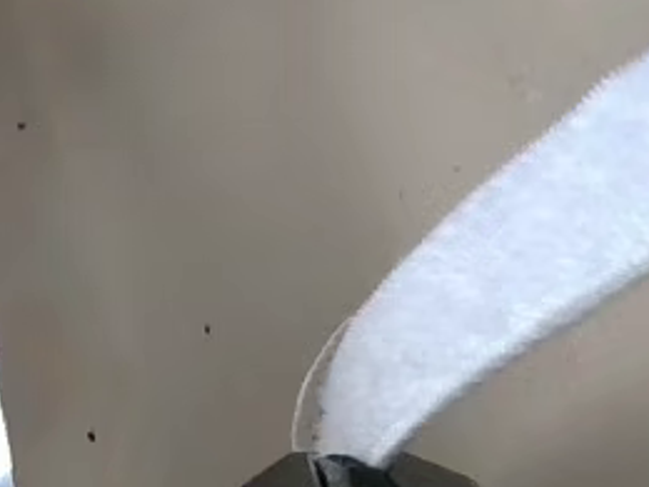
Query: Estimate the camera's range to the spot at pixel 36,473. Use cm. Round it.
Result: Roughly 19 cm
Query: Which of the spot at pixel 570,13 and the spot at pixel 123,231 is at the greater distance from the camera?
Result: The spot at pixel 123,231
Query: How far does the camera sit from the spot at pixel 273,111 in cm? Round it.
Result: Roughly 19 cm
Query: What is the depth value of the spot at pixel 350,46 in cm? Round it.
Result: Roughly 18 cm
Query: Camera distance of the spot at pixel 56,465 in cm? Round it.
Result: Roughly 19 cm
